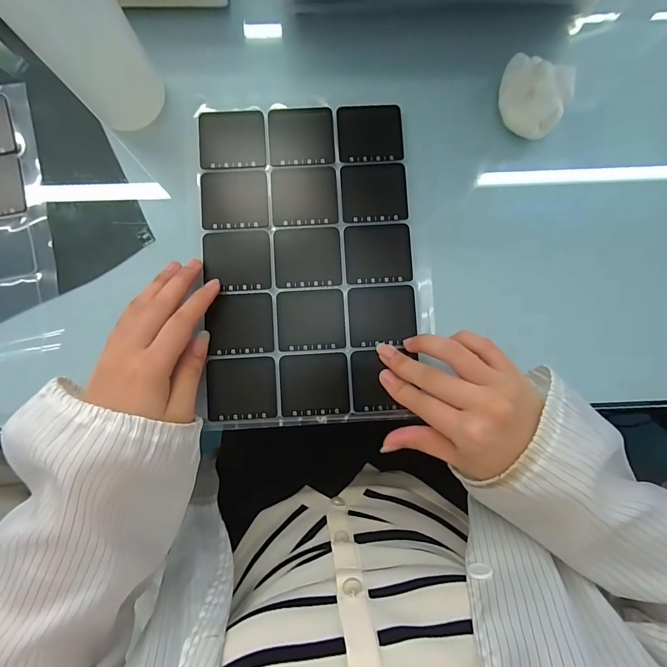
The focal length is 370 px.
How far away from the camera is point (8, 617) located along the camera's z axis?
0.228m

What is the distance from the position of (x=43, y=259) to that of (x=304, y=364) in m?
0.232

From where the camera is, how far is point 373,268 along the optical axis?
0.311 metres

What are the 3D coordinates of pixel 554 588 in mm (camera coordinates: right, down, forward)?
(148, 171, 248)

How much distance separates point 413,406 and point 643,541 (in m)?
0.163

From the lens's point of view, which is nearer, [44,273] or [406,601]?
[406,601]

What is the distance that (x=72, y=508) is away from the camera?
22.3 cm

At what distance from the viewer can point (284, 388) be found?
0.302 meters

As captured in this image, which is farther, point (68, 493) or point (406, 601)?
point (406, 601)

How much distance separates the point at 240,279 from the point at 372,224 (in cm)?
12.0

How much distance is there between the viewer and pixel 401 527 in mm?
370

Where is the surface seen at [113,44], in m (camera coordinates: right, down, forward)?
(-0.154, -0.203, 0.259)

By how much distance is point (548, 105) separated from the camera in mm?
291

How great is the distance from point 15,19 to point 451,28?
1.069 feet

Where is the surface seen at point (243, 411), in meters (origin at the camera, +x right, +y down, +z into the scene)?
(-0.073, 0.063, 0.299)

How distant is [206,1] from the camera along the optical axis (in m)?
0.307

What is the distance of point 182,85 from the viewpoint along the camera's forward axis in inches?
12.50

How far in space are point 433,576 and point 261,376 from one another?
197mm

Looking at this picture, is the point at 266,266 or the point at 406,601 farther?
the point at 266,266

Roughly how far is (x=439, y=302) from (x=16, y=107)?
0.544 metres

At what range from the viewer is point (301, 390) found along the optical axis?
0.993ft

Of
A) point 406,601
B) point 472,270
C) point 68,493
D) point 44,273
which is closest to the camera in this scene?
point 68,493

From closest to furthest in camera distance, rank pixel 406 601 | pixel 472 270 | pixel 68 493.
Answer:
pixel 68 493 → pixel 406 601 → pixel 472 270
